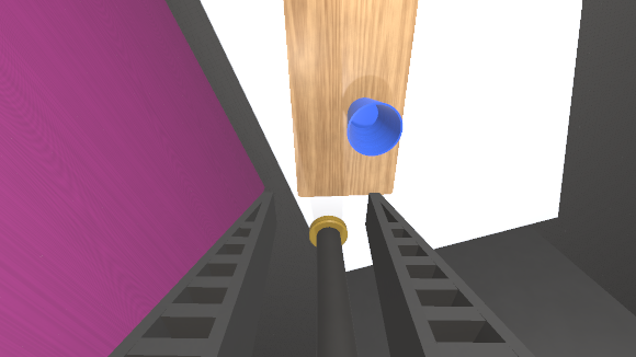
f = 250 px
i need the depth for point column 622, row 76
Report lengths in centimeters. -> ~106.0 cm
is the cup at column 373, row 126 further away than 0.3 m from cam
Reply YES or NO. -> YES
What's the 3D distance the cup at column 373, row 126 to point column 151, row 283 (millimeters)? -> ~545 mm
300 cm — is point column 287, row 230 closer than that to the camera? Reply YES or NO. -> YES
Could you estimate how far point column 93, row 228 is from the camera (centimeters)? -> ~44.1 cm
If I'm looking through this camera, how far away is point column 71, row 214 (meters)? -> ~0.414 m
